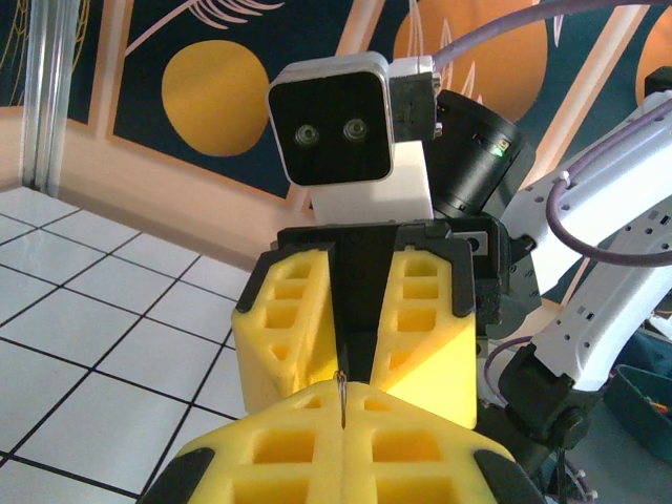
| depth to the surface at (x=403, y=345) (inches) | 4 |
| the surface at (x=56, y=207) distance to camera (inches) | 25 |
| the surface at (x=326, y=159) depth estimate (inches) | 6 |
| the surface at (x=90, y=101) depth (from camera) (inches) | 26 |
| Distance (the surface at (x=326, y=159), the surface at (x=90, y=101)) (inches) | 27 |
